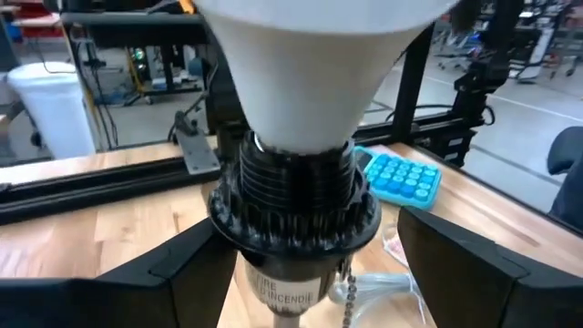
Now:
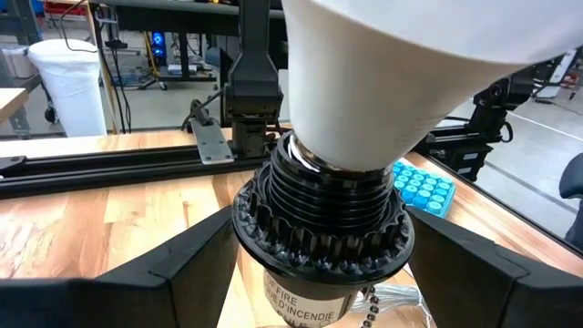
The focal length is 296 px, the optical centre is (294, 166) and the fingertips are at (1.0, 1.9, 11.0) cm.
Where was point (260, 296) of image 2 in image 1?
[255, 302]
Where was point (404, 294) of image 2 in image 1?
[396, 282]
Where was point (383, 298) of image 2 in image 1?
[376, 288]
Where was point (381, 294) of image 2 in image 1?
[373, 284]
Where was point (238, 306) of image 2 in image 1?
[234, 314]
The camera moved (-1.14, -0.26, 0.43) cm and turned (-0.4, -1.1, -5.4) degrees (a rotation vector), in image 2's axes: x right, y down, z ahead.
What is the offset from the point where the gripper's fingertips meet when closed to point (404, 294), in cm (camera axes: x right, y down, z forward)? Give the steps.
In image 1: (396, 282)
Lens distortion: small, but the shift is too small to rely on once the turn is undone
Depth by eye ≈ 29.2 cm
Right of the camera ≈ 11.0 cm
Down from the camera ≈ 12.8 cm
Offset = (right, down, depth) - fingertips = (11.0, 12.8, 29.2) - (1.0, 1.9, 11.0) = (10.0, 10.9, 18.2) cm
Between the fingers? no
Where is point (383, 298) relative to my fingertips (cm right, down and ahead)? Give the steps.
In image 1: (376, 288)
Lens distortion: small
Corrected for the turn = (376, 288) rotated by (0.4, 1.1, 5.4) degrees = (370, 294)
Parallax in x = 370 - 383 = -13 px
Pixels from centre = 370 - 294 = 76 px
Depth = (focal length * move right - pixels from centre * move ahead) / parallax = (296 * (-1.14) - 76 * 0.43) / (-13) = (-337.44 - 32.68) / (-13) = -370.12 / (-13) = 28.5 cm
Right of the camera ≈ 8.7 cm
Down from the camera ≈ 12.8 cm
Offset = (right, down, depth) - fingertips = (8.7, 12.8, 28.5) - (1.0, 1.9, 11.0) = (7.7, 10.9, 17.5) cm
Between the fingers? no
